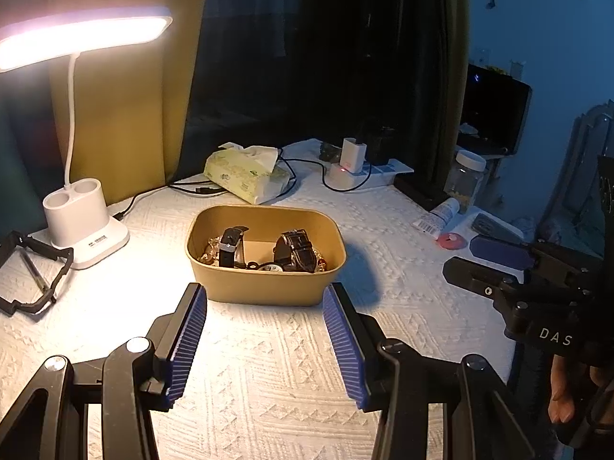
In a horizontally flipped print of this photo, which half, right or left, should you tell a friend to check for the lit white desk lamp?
Right

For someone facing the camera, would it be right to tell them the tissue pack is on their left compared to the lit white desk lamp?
Yes

